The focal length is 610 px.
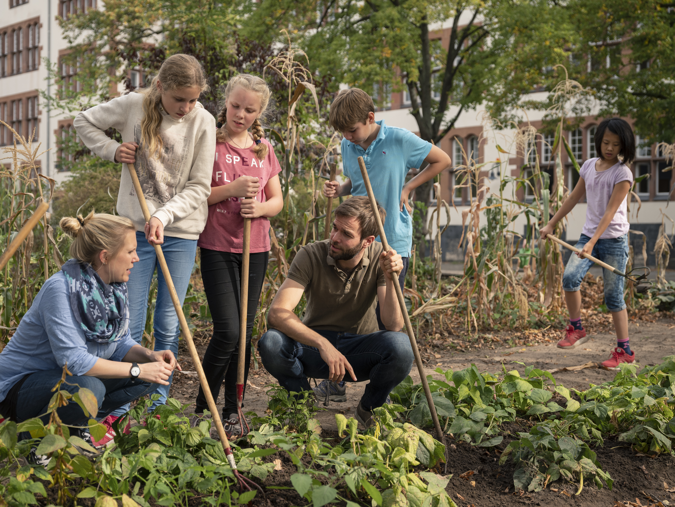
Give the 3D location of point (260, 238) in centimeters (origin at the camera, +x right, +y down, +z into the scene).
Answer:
(-37, -7, 293)

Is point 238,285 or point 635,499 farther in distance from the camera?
point 238,285

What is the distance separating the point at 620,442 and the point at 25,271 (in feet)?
11.2

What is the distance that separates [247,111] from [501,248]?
3574 millimetres

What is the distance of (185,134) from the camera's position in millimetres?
2766

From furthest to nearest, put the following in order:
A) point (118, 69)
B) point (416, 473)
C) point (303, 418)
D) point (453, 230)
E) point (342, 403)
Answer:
point (453, 230)
point (118, 69)
point (342, 403)
point (303, 418)
point (416, 473)

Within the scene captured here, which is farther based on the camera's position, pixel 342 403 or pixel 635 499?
pixel 342 403

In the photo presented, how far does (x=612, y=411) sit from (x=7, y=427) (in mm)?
2451

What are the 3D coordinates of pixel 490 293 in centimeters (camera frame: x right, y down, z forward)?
(144, 38, 572)

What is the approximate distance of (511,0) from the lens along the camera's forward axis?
43.2ft

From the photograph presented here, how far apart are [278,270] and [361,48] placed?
1003 centimetres

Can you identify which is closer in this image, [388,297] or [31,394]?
[31,394]

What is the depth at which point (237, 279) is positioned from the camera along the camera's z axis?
2.89 m

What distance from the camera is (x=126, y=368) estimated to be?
2248 millimetres

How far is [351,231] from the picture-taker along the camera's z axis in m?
2.73

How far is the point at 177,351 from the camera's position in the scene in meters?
3.11

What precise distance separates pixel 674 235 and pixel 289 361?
783cm

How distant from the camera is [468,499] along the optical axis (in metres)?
2.26

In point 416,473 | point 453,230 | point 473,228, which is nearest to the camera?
point 416,473

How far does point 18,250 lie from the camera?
3664mm

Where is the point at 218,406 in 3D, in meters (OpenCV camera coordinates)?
(-0.66, 0.85, 3.36)

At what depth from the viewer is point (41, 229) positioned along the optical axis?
404 centimetres

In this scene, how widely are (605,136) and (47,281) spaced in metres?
3.80
